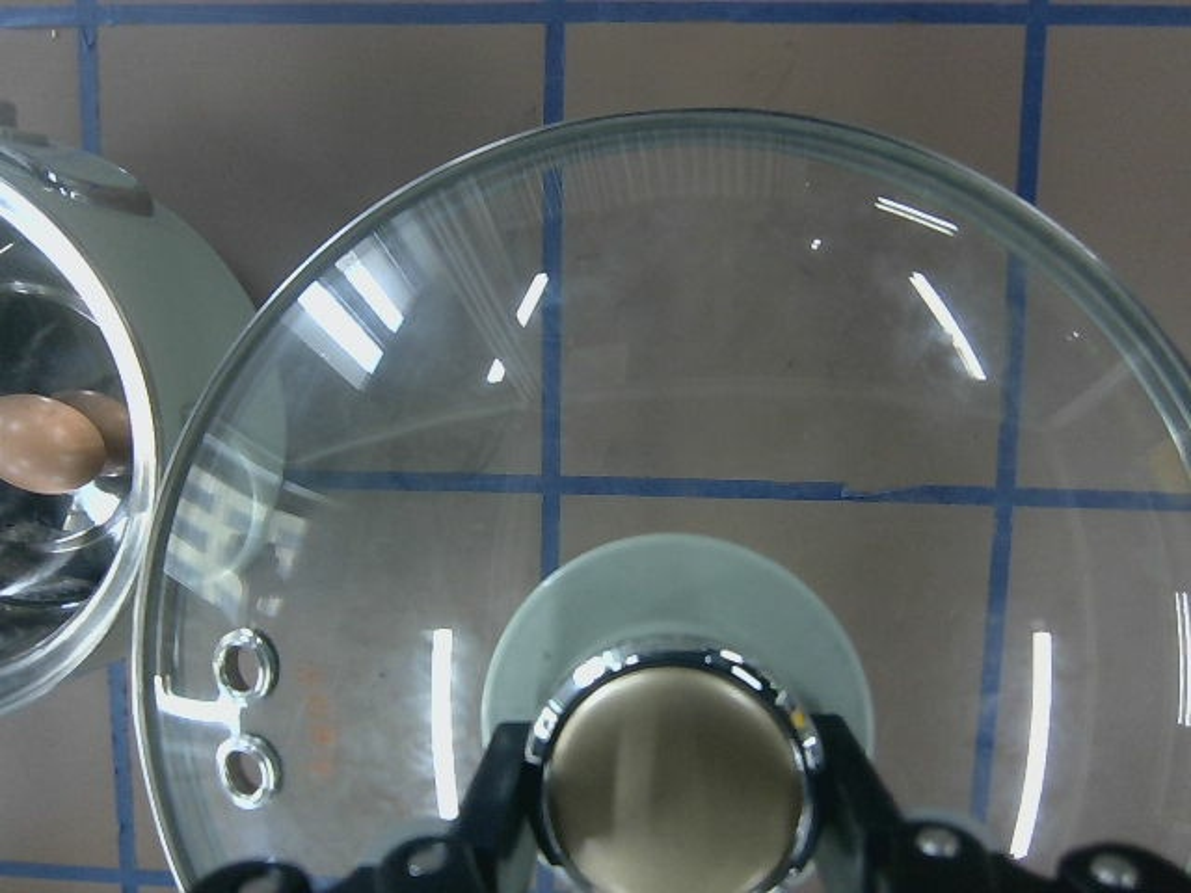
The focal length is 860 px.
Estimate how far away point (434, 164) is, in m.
0.436
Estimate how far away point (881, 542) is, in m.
0.439
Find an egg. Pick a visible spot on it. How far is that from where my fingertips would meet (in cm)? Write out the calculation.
Where the fingertips would meet: at (664, 764), depth ≈ 16.0 cm
Egg: at (51, 447), depth ≈ 38.2 cm
Forward = object depth − fingertip depth = 38.2 − 16.0 = 22.2 cm
Right of the fingertips ≈ -25.9 cm
Down from the fingertips ≈ -5.7 cm
Total distance = √(forward² + right² + down²) = √(22.2² + (-25.9)² + (-5.7)²) = 34.6 cm
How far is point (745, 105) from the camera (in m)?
0.427
